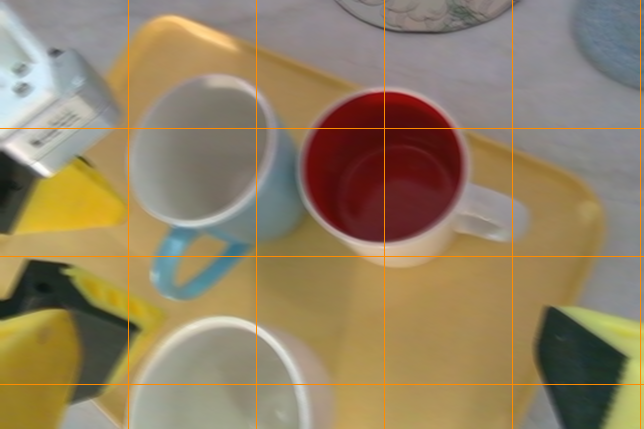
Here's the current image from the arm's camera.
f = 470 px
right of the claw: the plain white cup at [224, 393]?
no

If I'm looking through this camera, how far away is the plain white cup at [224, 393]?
0.256 meters

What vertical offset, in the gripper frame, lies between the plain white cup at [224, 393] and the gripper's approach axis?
down by 0.158 meters

